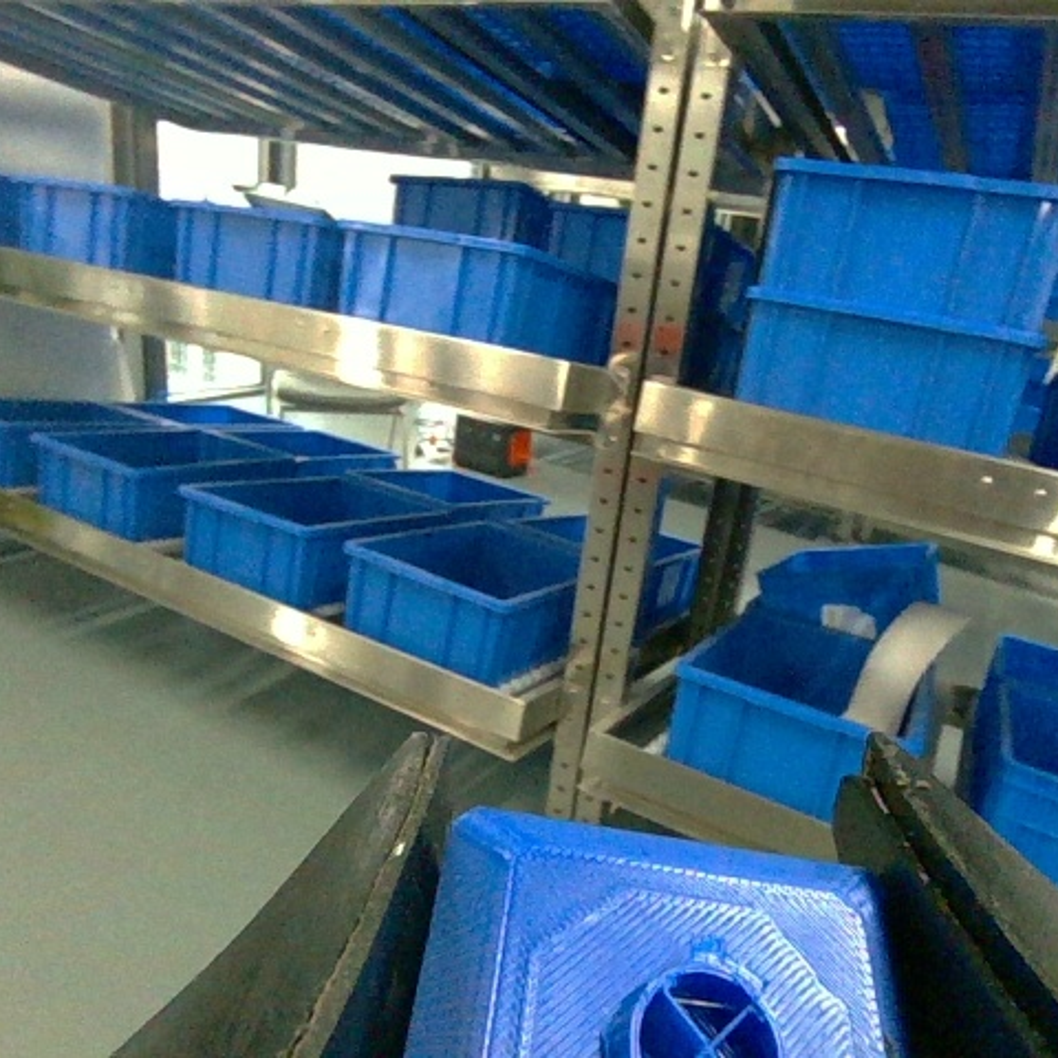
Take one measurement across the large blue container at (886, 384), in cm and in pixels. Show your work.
Real span ≈ 13.9 cm
Endpoints: (879, 429), (898, 318)
Span in pixels = √((898 − 879)² + (429 − 318)²) = 113 px
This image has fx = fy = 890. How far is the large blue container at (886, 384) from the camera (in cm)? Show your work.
Depth = focal length × real span ÷ span in pixels = 890 × 13.9 ÷ 113 = 109.5 cm
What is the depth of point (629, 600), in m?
1.49
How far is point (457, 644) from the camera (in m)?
1.56
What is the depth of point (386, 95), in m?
2.08
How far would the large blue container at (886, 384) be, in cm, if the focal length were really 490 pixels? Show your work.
Depth = focal length × real span ÷ span in pixels = 490 × 13.9 ÷ 113 = 60.3 cm
